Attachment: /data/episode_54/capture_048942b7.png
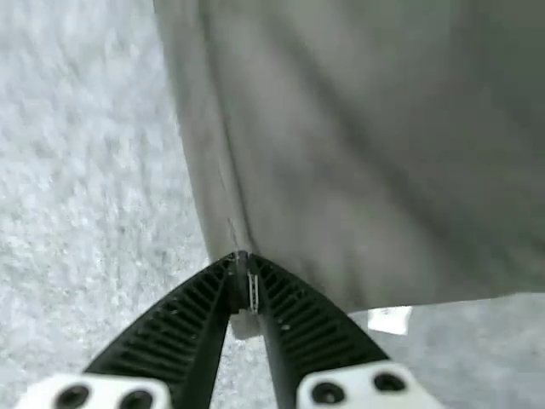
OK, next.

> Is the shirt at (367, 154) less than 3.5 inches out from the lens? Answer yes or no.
No.
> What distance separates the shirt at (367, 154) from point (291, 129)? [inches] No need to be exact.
1 inch.
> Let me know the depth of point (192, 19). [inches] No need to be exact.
5 inches.
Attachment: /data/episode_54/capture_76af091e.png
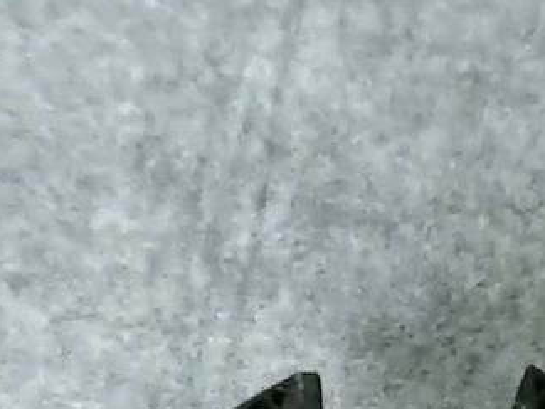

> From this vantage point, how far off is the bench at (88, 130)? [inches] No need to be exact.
6 inches.
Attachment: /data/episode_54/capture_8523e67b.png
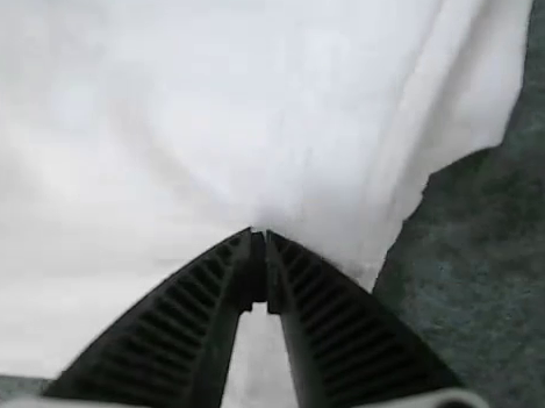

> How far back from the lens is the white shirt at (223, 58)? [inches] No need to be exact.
5 inches.
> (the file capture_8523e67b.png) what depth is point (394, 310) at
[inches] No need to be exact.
6 inches.
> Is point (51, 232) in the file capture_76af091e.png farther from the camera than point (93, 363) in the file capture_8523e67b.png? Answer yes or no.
Yes.
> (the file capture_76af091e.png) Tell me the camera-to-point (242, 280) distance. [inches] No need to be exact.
5 inches.
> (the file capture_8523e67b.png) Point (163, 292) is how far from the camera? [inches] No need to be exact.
4 inches.
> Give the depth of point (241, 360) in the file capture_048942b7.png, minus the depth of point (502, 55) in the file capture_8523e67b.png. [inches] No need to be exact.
3 inches.
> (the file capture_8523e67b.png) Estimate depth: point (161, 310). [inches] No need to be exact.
4 inches.
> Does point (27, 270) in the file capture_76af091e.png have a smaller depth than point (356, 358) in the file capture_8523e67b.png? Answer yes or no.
No.
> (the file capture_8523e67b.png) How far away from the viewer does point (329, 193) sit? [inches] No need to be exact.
5 inches.
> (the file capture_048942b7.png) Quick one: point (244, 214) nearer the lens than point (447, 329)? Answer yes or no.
Yes.
